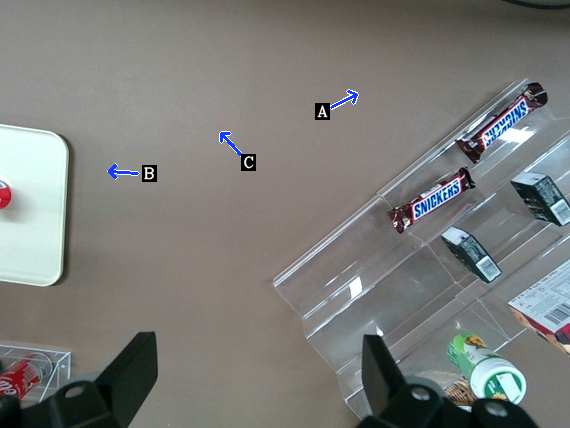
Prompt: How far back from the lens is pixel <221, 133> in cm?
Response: 58.5 centimetres

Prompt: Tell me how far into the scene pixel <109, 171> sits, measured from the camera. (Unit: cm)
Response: 59.9 centimetres

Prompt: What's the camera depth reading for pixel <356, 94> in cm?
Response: 57.1 centimetres

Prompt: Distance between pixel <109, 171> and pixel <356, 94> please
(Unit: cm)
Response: 42.3 centimetres

